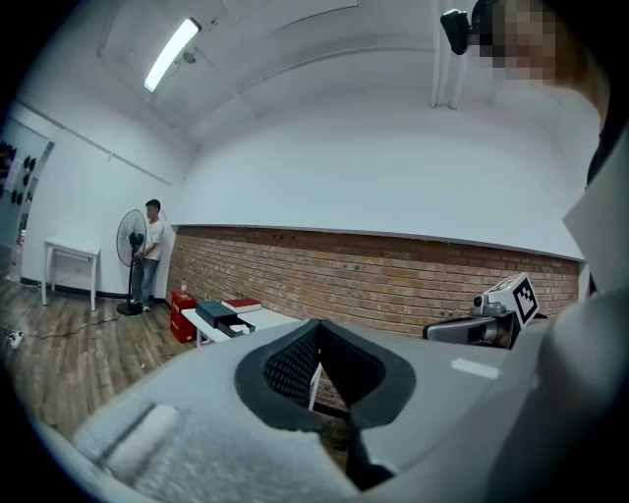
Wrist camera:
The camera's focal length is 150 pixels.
* **measured depth of the point at (312, 121):** 49.4 inches
* **measured depth of the point at (271, 311):** 43.8 inches
* **measured depth of the box at (237, 327):** 24.7 inches
* **measured depth of the point at (208, 138):** 78.8 inches
* **measured depth of the point at (227, 313):** 27.9 inches
* **measured depth of the point at (194, 214):** 65.0 inches
* **the point at (344, 193) camera range:** 38.4 inches
* **the point at (436, 309) range from camera:** 29.4 inches
